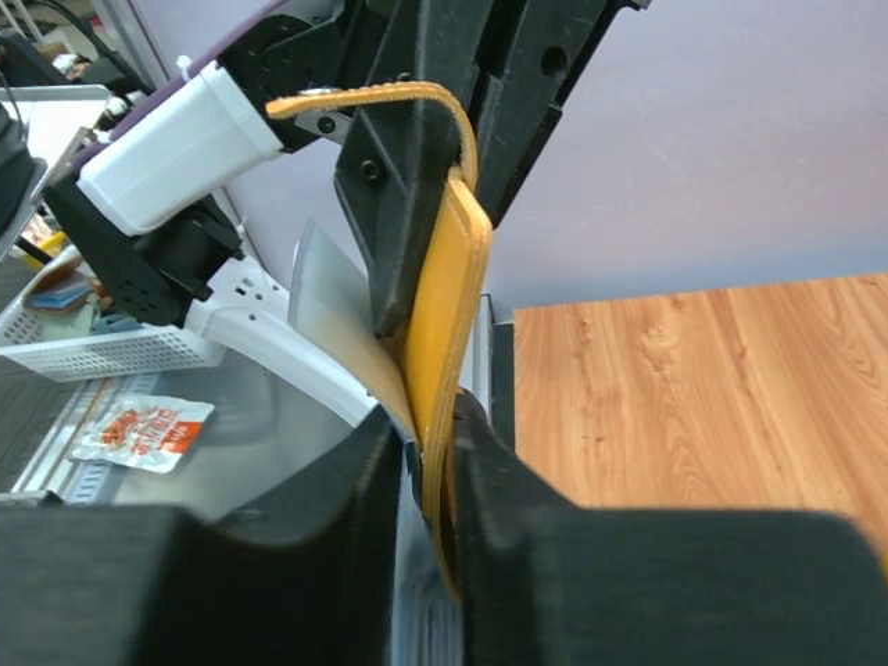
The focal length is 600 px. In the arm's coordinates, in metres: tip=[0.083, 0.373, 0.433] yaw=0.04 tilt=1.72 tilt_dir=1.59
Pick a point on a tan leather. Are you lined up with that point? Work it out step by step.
Tan leather: at (448, 280)
Spot straight below the gripper: (430, 407)
Offset right in the image: about 0.012 m
Offset up in the image: about -0.007 m, after correcting for the viewing angle (in raw pixels, the point is above the landing spot)
Image right, in the arm's axes = (cos(yaw), sin(yaw)) = (cos(0.04), sin(0.04)) = (0.999, 0.040)
Image up, in the arm's axes = (-sin(yaw), cos(yaw)) = (-0.040, 0.999)
Move = offset right * image right + offset up * image up = 0.012 * (0.999, 0.040) + (-0.007) * (-0.040, 0.999) = (0.012, -0.007) m
Target = tip + move = (0.083, 0.373) + (0.012, -0.007) = (0.095, 0.366) m
Length of the move = sqrt(0.012^2 + (-0.007)^2) = 0.014 m
Lined up (within 0.02 m)? 0.014 < 0.02, so yes
